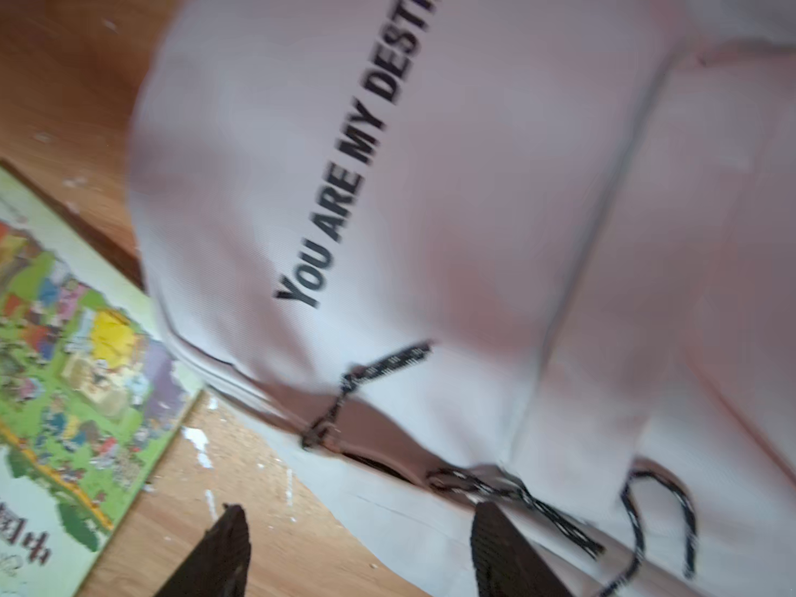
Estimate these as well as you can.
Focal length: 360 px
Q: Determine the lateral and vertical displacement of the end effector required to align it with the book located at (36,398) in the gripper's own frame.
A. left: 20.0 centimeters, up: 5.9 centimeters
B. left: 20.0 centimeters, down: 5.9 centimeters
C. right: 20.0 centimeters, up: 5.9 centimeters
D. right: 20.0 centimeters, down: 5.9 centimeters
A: B
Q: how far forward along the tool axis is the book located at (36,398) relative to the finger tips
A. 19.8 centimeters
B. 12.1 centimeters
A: B
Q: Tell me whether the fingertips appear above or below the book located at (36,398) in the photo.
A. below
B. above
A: A
